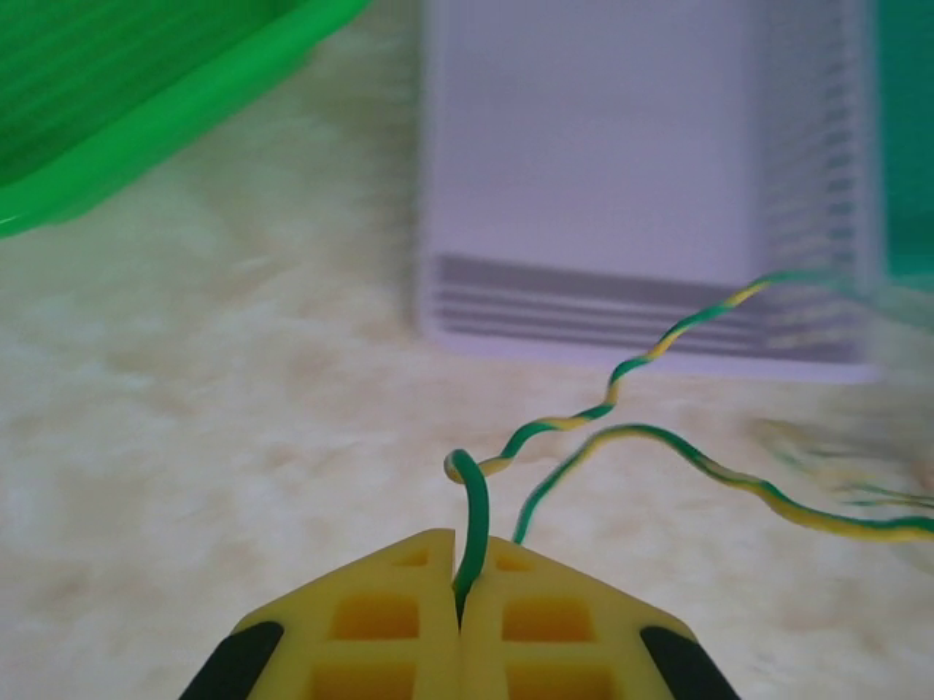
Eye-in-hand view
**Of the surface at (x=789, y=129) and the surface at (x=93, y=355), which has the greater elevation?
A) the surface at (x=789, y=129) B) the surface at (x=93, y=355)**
A

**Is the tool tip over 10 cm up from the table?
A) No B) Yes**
B

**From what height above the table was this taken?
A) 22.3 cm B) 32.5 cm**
B

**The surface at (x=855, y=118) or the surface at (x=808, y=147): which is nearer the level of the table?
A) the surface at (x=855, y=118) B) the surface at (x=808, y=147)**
B

